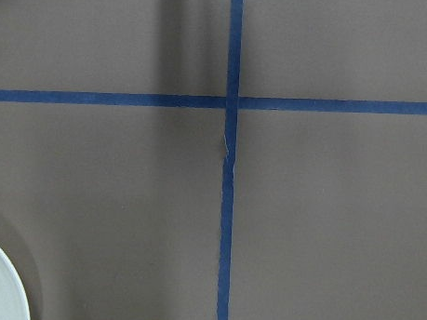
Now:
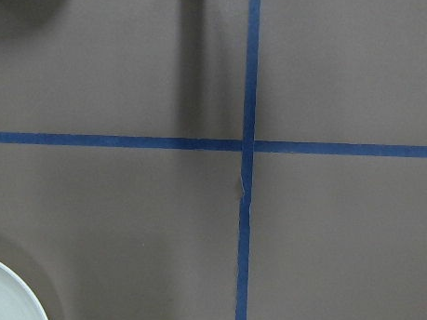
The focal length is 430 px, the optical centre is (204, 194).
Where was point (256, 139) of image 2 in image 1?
[240, 95]
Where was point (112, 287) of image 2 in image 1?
[90, 251]
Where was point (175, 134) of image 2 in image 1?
[155, 90]
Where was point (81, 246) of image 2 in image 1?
[58, 208]
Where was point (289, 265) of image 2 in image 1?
[275, 228]
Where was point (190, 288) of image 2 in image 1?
[171, 252]
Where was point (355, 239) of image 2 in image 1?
[344, 201]
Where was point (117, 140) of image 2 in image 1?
[95, 96]
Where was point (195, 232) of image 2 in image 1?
[177, 193]
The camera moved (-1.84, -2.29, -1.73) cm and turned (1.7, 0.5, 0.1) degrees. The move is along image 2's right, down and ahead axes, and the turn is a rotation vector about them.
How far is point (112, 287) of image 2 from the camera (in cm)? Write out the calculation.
In image 1: (90, 251)
Lens distortion: small
With the camera's turn undone = (90, 251) rotated by (-1.7, -0.5, -0.1) degrees = (86, 264)
Disparity in x = 86 - 112 = -26 px
Pixels from centre = 86 - 204 = -118 px
Depth = (focal length · move right - pixels from centre · move ahead) / disparity = (430 · (-1.84) - (-118) · (-1.73)) / (-26) = (-791.2 - 204.14) / (-26) = -995.34 / (-26) = 38.3 cm
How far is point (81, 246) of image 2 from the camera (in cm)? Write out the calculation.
In image 1: (58, 208)
Lens distortion: small
With the camera's turn undone = (58, 208) rotated by (-1.7, -0.5, -0.1) degrees = (54, 221)
Disparity in x = 54 - 81 = -27 px
Pixels from centre = 54 - 204 = -150 px
Depth = (focal length · move right - pixels from centre · move ahead) / disparity = (430 · (-1.84) - (-150) · (-1.73)) / (-27) = (-791.2 - 259.5) / (-27) = -1050.7 / (-27) = 38.9 cm
